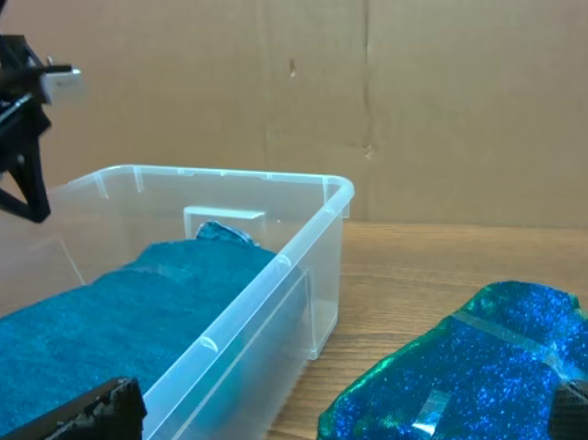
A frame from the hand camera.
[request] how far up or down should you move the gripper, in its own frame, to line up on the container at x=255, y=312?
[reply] down by 6.0 cm
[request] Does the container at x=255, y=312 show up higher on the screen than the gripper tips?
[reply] yes
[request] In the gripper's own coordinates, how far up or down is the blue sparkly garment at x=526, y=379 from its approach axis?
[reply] down by 12.9 cm
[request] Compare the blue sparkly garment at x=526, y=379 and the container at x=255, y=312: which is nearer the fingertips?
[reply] container
